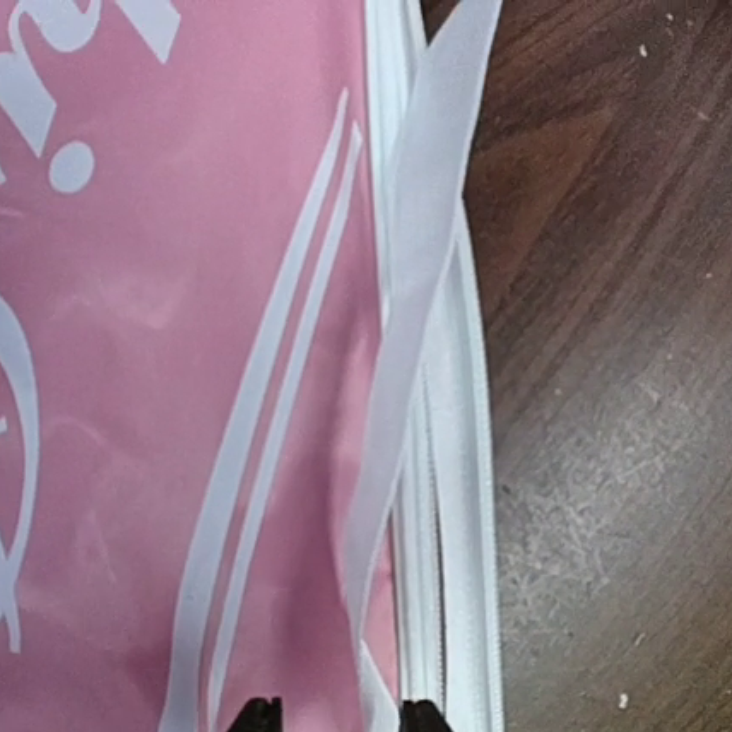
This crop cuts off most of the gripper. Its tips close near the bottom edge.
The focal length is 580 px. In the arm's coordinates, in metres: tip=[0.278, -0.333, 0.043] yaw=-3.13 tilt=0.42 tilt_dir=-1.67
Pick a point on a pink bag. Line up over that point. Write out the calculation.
Pink bag: pixel (127, 363)
Where the gripper would land: (334, 670)
Offset right in the picture ≈ -0.042 m
Offset up in the picture ≈ 0.065 m
Picture right, in the arm's axes = (cos(yaw), sin(yaw)) = (cos(-3.13), sin(-3.13)) = (-1.000, -0.012)
Picture up, in the arm's axes = (-sin(yaw), cos(yaw)) = (0.012, -1.000)
Move = offset right · picture right + offset up · picture up = -0.042 · (-1.000, -0.012) + 0.065 · (0.012, -1.000) = (0.043, -0.064) m
Target = tip + move = (0.278, -0.333) + (0.043, -0.064) = (0.321, -0.397) m
Distance to move = √(0.043² + (-0.064)²) = 0.077 m
Already lined up (within 0.02 m)? 0.077 ≥ 0.02, so no
